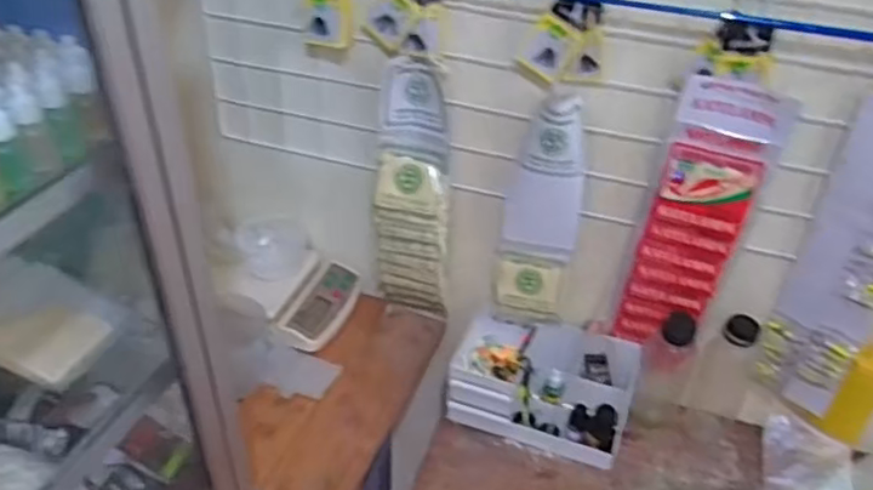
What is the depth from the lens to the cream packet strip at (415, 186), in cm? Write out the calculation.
Edges: (413, 57), (408, 309)
Real size across the line of sight: about 32.2 cm
Size in pixels = sqrt((413 - 408)^2 + (309 - 57)^2) = 252 px
Focal length: about 760 px
Distance from the camera = focal length * real size / size in pixels = 760 * 32.2 / 252 = 97.1 cm
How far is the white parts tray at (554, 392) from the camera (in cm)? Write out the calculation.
Edges: (451, 357), (628, 410)
Real size across the line of sight: about 25.0 cm
Size in pixels = sqrt((628 - 451)^2 + (410 - 357)^2) = 185 px
Distance from the camera = focal length * real size / size in pixels = 760 * 25.0 / 185 = 102.7 cm
